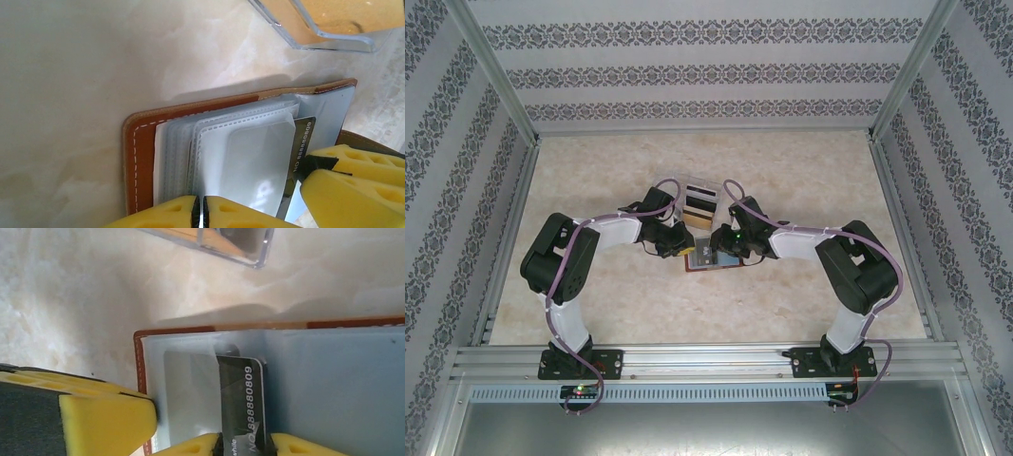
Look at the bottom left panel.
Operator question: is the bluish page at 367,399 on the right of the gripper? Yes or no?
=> yes
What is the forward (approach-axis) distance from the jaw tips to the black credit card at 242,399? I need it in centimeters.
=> Roughly 1.0 centimeters.
